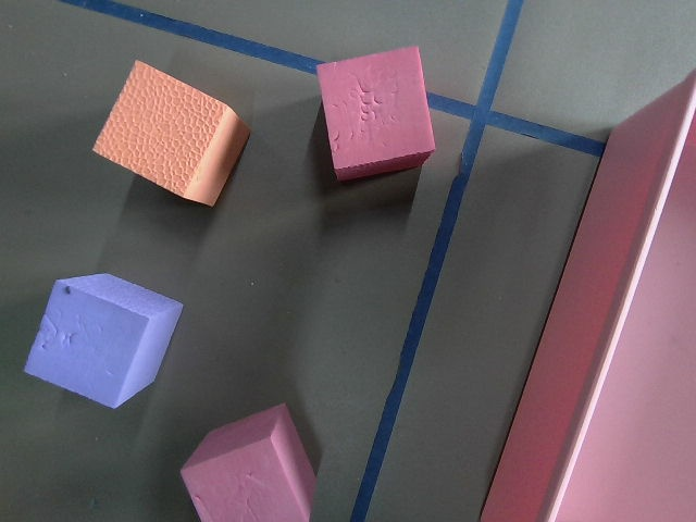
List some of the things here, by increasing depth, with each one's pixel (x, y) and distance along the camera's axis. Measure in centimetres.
pink foam cube: [375, 106]; 28.9 cm
orange foam cube: [177, 137]; 29.0 cm
blue foam cube: [103, 338]; 29.8 cm
pink foam cube: [257, 468]; 29.8 cm
pink box: [604, 429]; 34.8 cm

